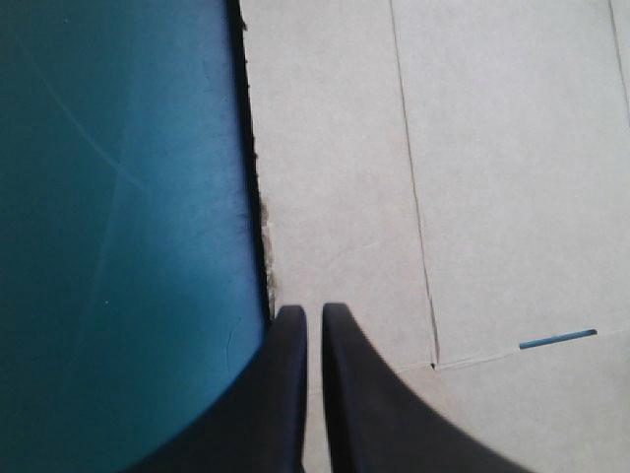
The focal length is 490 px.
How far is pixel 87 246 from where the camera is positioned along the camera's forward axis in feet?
0.792

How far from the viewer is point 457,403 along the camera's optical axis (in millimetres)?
290

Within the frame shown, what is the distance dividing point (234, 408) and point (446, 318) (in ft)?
0.786

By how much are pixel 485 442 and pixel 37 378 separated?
24.8 centimetres

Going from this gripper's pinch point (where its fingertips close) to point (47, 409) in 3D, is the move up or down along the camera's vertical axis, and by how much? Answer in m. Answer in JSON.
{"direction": "down", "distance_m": 0.061}

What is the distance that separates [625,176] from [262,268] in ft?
0.850

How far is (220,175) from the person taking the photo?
10.31 inches

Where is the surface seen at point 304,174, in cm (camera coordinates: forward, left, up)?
(27.5, 0.4, 2.1)

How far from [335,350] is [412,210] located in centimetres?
20.9

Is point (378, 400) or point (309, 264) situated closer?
point (378, 400)

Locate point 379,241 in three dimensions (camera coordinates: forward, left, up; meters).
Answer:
(0.284, -0.040, -0.017)

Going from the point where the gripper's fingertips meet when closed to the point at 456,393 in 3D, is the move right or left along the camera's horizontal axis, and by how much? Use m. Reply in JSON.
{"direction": "right", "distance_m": 0.084}

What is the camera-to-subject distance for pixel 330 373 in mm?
94

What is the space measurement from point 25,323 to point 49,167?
0.075m

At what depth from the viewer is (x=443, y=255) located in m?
0.295

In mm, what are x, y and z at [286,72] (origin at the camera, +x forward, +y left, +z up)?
(276, 14, 79)

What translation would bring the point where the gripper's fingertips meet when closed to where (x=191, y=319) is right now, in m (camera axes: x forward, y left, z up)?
(0.132, 0.063, -0.024)

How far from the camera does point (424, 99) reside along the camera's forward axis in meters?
0.300

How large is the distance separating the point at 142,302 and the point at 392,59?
0.198m

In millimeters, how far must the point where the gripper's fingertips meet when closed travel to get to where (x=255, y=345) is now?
149

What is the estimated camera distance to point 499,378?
11.77 inches

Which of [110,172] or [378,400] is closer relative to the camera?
[378,400]

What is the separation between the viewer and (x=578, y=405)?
1.026ft

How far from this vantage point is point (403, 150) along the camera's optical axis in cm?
29.3

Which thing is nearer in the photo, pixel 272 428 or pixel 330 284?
pixel 272 428
